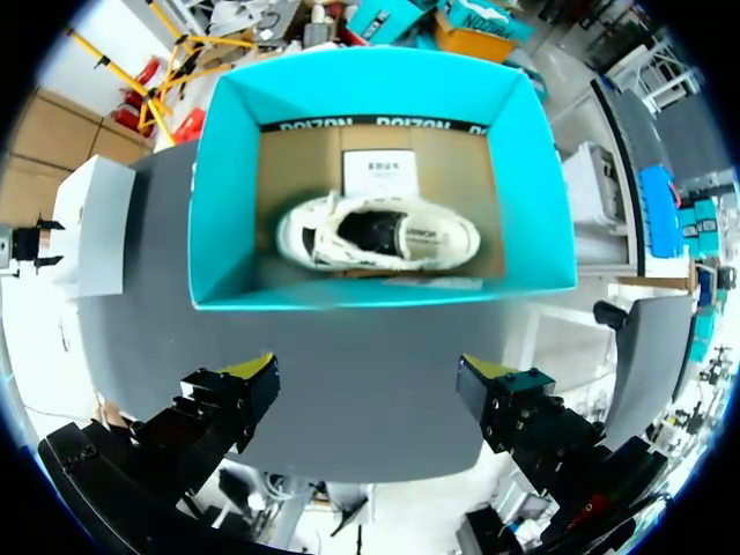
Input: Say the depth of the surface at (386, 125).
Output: Roughly 13.3 inches.
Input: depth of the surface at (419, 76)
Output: Roughly 9.1 inches.
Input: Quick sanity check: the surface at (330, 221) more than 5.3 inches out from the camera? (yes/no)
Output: Yes.
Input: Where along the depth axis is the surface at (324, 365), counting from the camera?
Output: Roughly 13.8 inches.
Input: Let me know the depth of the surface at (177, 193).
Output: Roughly 13.5 inches.
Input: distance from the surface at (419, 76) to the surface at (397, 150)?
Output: Roughly 5.0 inches.
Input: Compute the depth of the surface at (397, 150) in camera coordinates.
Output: Roughly 13.5 inches.
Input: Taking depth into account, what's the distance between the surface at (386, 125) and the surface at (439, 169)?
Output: Roughly 4.3 inches.
